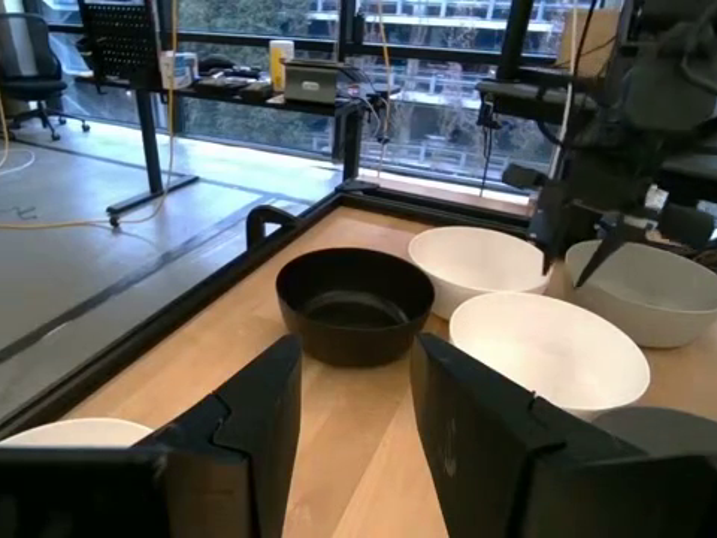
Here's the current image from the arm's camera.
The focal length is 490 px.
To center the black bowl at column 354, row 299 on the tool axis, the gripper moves 0.034 m to the right and 0.161 m down.
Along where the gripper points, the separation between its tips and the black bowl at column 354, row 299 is 0.416 m.
